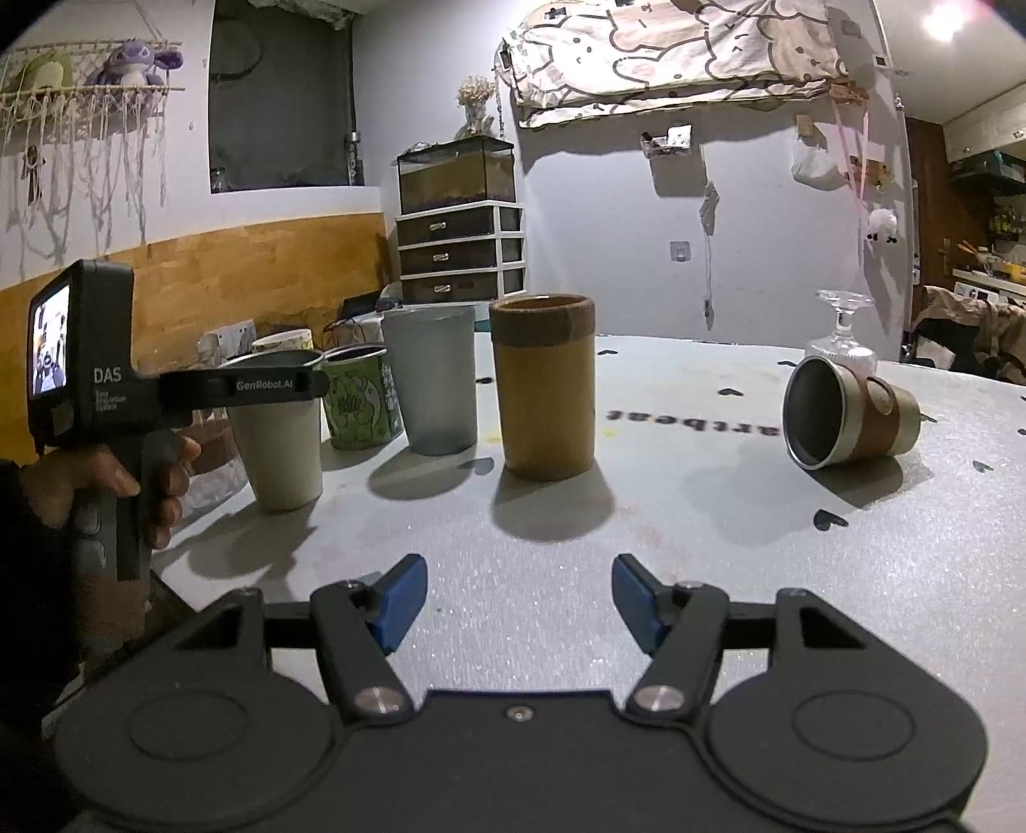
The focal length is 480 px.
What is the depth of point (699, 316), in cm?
121.3
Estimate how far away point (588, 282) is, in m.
1.321
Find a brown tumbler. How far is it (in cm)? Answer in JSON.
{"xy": [543, 336], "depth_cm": 28.7}
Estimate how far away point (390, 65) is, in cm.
124.8
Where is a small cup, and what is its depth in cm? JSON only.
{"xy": [361, 403], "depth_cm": 39.1}
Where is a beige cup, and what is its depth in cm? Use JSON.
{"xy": [874, 426], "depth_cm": 26.6}
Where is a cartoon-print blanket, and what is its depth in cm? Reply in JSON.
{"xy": [571, 62], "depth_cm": 101.1}
